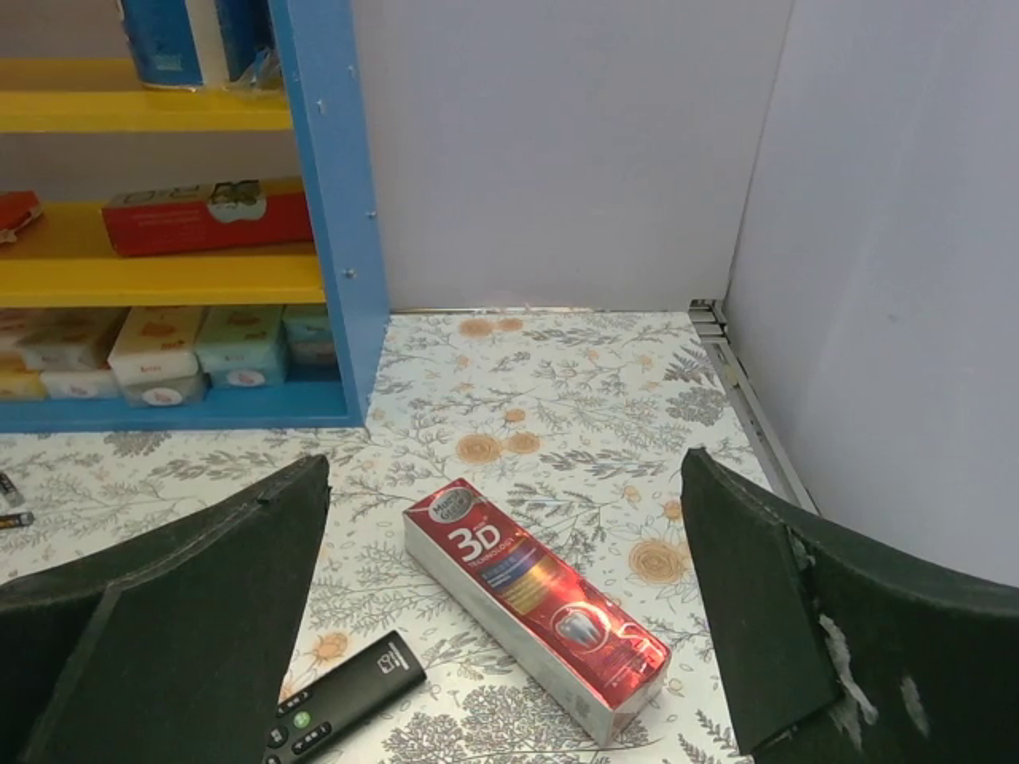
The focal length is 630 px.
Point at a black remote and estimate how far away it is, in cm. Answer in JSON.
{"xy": [333, 699], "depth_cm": 36.2}
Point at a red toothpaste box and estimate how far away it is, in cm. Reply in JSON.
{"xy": [534, 605], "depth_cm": 38.3}
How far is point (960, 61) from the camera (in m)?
0.38
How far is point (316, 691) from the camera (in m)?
0.37
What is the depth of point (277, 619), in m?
0.12
